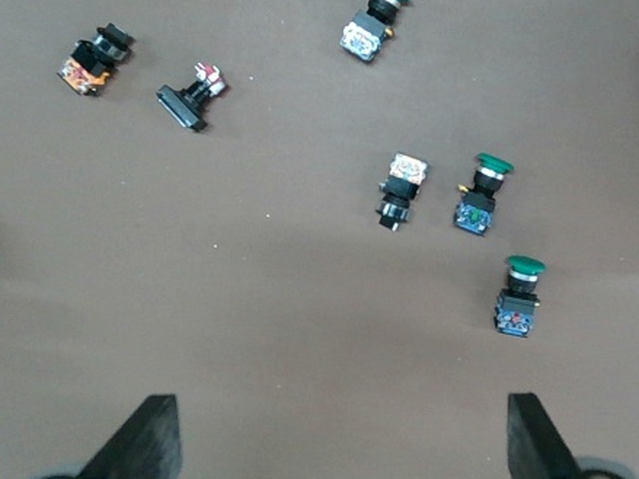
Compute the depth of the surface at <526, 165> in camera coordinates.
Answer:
55.3 cm.
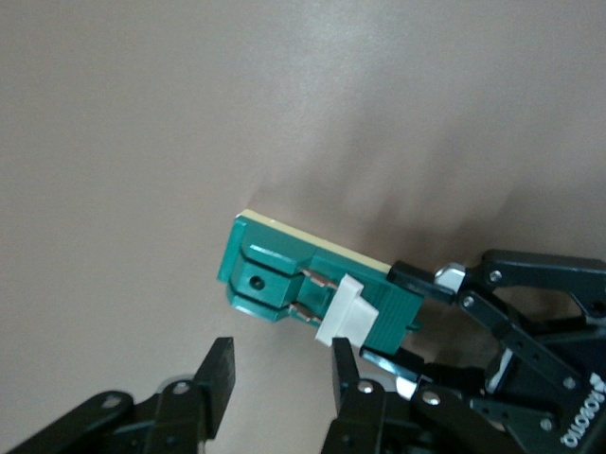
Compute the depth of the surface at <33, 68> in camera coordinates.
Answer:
23.3 cm.
